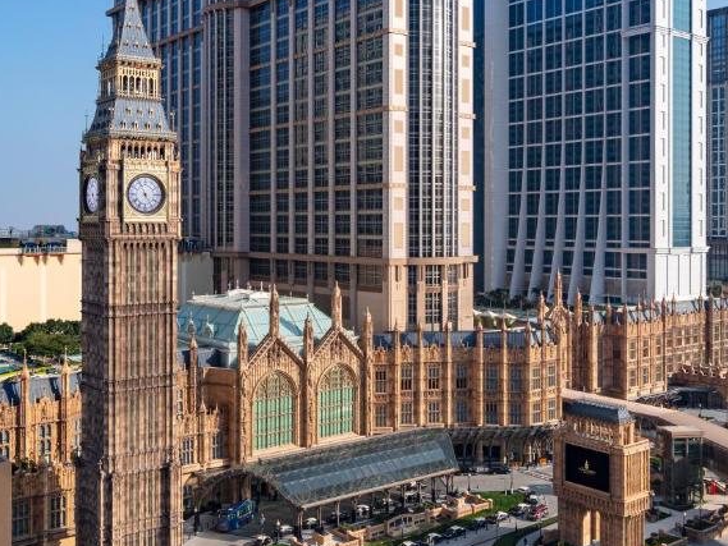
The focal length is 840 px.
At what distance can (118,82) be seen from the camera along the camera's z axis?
3068 inches

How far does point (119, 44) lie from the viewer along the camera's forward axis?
78.7m

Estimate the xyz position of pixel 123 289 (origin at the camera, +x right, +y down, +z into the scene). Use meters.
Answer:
(-21.69, 1.46, 77.05)

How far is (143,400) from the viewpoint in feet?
256

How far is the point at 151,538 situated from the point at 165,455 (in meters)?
7.34

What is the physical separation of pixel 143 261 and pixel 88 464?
62.9 ft

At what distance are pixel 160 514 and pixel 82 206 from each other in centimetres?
2971

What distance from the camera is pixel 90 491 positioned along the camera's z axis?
3052 inches

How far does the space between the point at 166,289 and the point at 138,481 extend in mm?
17511

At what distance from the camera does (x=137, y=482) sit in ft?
253

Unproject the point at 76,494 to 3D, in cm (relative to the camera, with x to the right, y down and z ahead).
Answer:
(-2685, 2066, 8027)

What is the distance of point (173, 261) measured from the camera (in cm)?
7938

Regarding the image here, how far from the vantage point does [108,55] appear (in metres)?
78.9

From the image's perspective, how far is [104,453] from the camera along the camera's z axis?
75811 millimetres

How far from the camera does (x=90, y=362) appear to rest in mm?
79344

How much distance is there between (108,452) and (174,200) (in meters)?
23.6

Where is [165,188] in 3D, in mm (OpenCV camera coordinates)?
(-18448, -7930, 79163)

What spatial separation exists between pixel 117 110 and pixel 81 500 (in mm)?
36026
